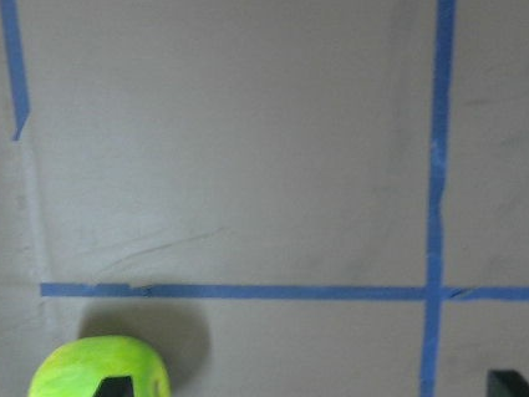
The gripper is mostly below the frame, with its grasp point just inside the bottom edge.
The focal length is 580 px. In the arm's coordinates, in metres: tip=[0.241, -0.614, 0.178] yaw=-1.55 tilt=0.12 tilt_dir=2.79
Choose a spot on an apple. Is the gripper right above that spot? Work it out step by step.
Apple: at (66, 380)
Spot straight below the gripper: (300, 211)
Offset right in the image ≈ -0.130 m
Offset up in the image ≈ -0.081 m
Image right, in the arm's axes = (cos(yaw), sin(yaw)) = (cos(-1.55), sin(-1.55)) = (0.021, -1.000)
Image up, in the arm's axes = (-sin(yaw), cos(yaw)) = (1.000, 0.021)
Move = offset right * image right + offset up * image up = -0.130 * (0.021, -1.000) + (-0.081) * (1.000, 0.021) = (-0.084, 0.128) m
New position = tip + move = (0.241, -0.614) + (-0.084, 0.128) = (0.157, -0.486) m
Distance to move = sqrt((-0.084)^2 + 0.128^2) = 0.153 m
Lined up (within 0.02 m)? 0.153 >= 0.02, so no
